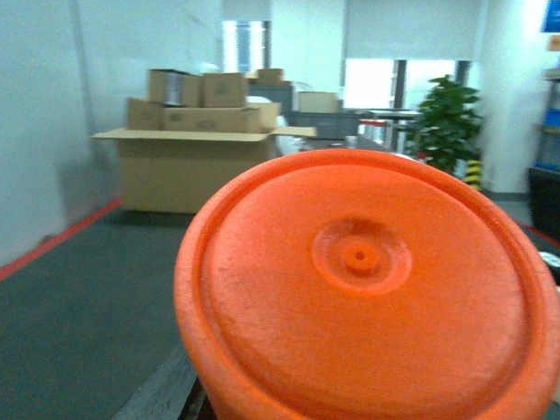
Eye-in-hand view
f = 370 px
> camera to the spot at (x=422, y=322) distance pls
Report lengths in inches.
2.5
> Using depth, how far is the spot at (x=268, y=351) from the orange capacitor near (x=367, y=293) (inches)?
0.8
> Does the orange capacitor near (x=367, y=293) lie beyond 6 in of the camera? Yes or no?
No
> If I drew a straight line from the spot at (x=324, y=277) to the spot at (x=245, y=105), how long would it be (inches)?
43.1
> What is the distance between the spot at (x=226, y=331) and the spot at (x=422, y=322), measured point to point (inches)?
1.3
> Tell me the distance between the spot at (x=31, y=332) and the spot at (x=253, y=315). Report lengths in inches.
26.9
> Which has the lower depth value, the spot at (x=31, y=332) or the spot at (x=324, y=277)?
spot at (x=324, y=277)
